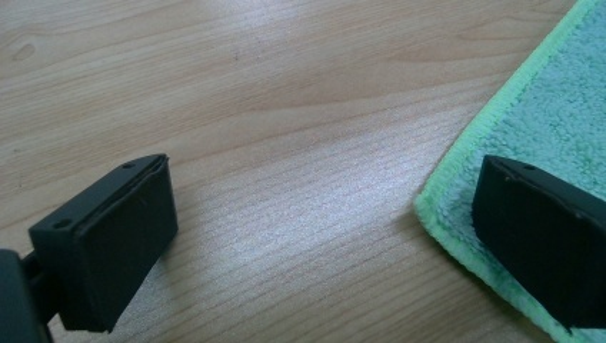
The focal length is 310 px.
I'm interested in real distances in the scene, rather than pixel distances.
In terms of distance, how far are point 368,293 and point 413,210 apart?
0.029 m

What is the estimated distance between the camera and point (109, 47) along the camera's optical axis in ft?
0.408

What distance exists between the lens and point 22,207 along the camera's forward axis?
97mm

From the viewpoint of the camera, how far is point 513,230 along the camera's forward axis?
0.074 metres

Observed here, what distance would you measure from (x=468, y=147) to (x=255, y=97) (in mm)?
74

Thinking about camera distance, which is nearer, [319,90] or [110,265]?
[110,265]

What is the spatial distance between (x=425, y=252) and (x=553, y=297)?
0.107 ft

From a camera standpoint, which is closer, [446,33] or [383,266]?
[383,266]

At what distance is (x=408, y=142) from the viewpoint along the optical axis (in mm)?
109

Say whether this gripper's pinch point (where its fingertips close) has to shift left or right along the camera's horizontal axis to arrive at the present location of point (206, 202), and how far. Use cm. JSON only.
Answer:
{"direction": "left", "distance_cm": 4.1}

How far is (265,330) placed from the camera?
8.5 centimetres

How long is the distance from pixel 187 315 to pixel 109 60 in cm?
10.1

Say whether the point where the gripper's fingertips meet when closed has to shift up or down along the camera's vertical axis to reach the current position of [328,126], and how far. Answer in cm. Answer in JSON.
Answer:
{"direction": "up", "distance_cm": 1.8}

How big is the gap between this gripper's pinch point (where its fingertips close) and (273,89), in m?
0.039

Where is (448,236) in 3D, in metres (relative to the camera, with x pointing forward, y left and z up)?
(0.086, -0.040, -0.018)

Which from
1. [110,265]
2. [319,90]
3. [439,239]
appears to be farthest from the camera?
[319,90]

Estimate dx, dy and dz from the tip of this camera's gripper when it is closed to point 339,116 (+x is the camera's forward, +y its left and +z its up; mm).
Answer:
(1, -3, 22)

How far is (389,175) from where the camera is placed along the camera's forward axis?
104mm

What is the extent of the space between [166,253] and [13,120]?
7.8cm

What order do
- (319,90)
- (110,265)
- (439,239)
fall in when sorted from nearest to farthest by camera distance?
(110,265), (439,239), (319,90)

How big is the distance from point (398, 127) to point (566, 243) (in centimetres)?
6.1

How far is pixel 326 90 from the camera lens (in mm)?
117

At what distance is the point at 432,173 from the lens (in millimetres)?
101

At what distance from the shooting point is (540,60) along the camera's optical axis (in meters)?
0.111

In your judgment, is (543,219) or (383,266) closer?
(543,219)

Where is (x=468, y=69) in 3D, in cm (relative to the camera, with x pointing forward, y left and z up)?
(12.2, -6.5, 4.1)

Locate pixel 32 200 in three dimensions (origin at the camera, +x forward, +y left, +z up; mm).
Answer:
(98, 87, -9)
